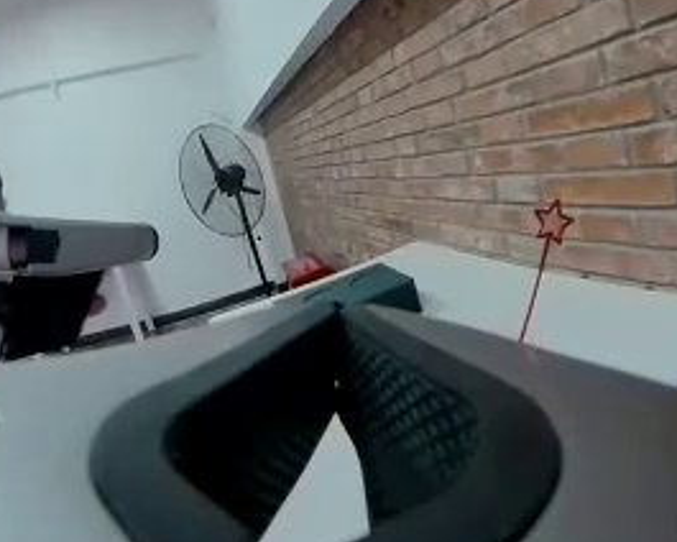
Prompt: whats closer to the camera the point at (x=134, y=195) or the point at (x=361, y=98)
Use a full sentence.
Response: The point at (x=134, y=195) and the point at (x=361, y=98) differ in depth, and the closer of them is the point at (x=361, y=98).

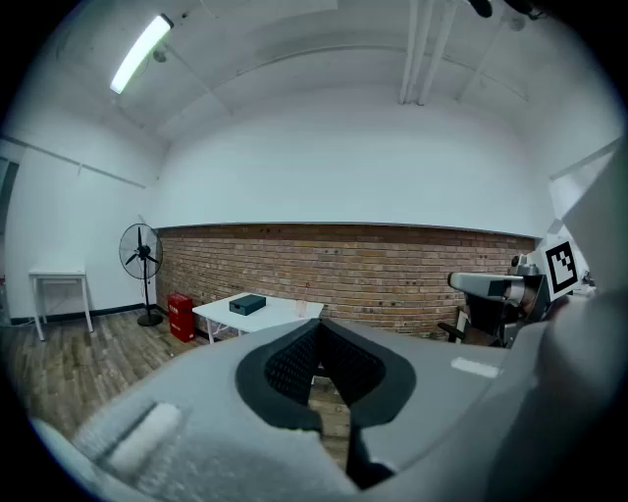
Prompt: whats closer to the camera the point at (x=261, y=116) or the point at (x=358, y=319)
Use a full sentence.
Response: The point at (x=261, y=116) and the point at (x=358, y=319) differ in depth, and the closer of them is the point at (x=358, y=319).

